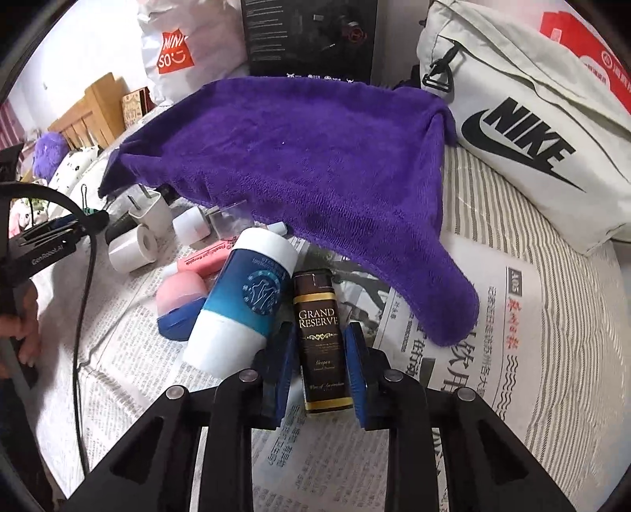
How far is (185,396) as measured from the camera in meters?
0.064

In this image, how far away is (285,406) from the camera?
0.076 m

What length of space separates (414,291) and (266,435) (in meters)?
0.109

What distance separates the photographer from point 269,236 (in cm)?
11.9

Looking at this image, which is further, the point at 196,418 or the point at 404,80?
the point at 404,80

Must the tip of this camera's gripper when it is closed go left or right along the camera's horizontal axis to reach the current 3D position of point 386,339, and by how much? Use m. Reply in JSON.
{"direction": "right", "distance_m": 0.035}

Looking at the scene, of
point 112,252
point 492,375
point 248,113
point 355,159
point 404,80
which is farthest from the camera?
point 404,80

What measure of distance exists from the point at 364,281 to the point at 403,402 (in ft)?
0.280

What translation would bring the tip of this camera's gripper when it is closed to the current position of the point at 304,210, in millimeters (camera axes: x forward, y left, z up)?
(3, 10, 69)

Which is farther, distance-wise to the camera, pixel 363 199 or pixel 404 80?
pixel 404 80

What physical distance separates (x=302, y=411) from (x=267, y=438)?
0.077 feet

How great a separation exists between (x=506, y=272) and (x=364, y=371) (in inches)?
5.11

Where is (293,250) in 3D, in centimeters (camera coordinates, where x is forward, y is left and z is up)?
(12.7, 1.4, 0.9)

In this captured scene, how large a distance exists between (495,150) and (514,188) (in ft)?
0.167

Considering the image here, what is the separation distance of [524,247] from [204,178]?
0.855 feet

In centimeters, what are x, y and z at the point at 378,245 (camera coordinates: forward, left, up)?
(12.8, -3.1, 1.2)

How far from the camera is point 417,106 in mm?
208

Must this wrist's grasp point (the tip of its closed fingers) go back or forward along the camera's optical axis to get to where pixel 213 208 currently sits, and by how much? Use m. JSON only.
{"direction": "forward", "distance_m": 0.022}

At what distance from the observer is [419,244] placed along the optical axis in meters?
0.111

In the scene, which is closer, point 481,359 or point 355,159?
point 481,359

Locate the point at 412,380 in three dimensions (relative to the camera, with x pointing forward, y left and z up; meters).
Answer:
(0.073, -0.032, -0.039)

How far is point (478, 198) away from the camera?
0.182 metres

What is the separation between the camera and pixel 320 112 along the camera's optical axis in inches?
9.56

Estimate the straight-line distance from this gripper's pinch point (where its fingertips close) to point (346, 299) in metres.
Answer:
0.024

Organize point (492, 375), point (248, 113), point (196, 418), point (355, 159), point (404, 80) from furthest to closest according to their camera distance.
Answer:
point (404, 80) → point (248, 113) → point (355, 159) → point (492, 375) → point (196, 418)

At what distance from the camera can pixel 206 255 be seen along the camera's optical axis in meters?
0.139

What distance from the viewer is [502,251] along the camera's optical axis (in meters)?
0.148
